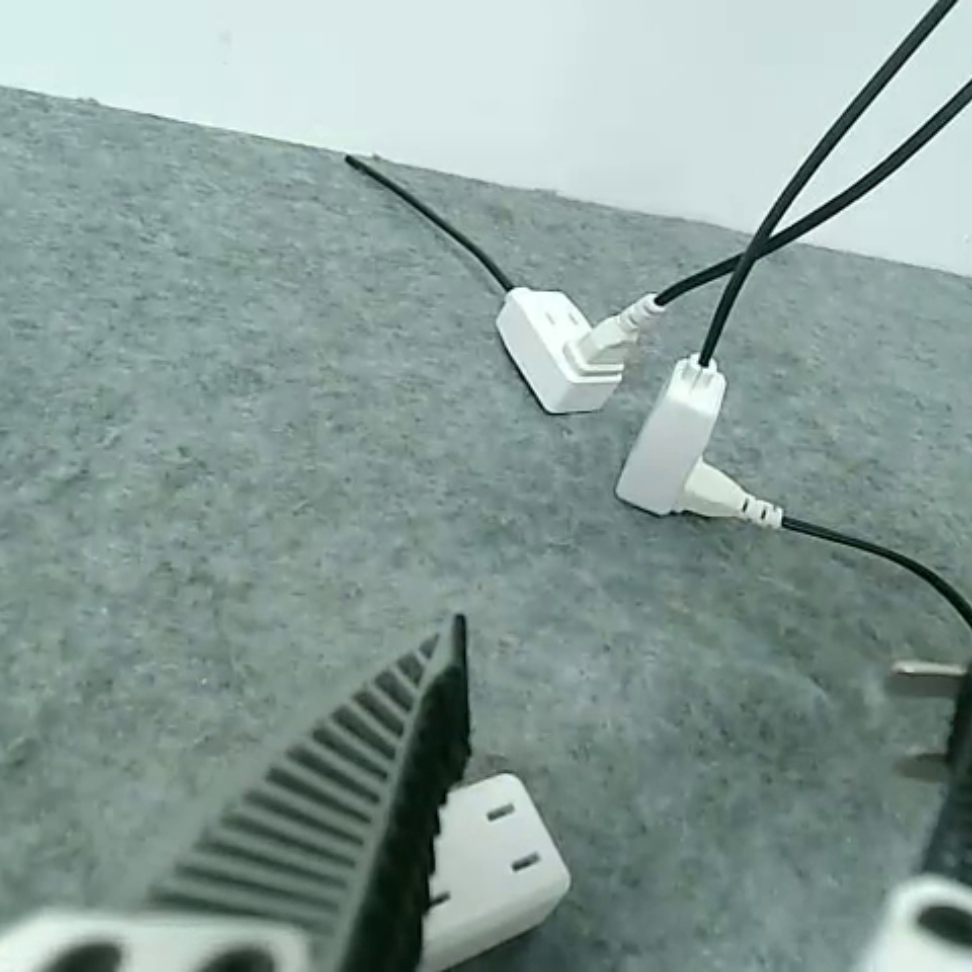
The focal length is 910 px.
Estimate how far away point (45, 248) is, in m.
0.32
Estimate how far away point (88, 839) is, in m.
0.19
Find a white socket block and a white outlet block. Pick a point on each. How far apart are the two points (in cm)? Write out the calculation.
White socket block: pixel (539, 322), depth ≈ 34.7 cm
White outlet block: pixel (499, 879), depth ≈ 19.2 cm
Difference across the image ≈ 14.5 cm
Depth difference = 34.7 - 19.2 = 15.5 cm
Straight-line distance = √(difference across the image² + depth difference²) = √(14.5² + 15.5²) = 21.2 cm
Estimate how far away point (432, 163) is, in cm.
45.9
